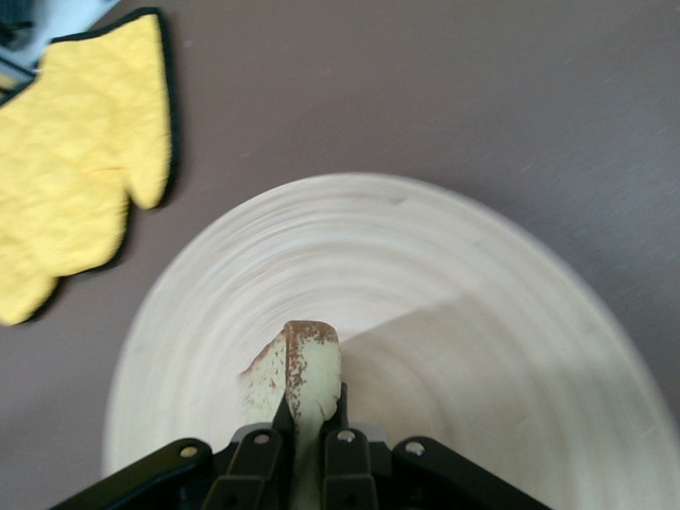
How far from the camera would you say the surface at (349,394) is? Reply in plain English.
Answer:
The surface at (349,394) has a depth from the camera of 0.243 m.
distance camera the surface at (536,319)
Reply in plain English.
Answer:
The surface at (536,319) lies at roughly 0.190 m from the camera.
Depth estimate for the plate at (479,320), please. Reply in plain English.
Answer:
From where the picture was taken, the plate at (479,320) is about 0.205 m away.
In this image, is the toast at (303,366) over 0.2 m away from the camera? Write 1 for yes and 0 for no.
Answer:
0
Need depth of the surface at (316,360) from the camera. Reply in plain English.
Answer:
The surface at (316,360) sits 0.140 m from the camera.
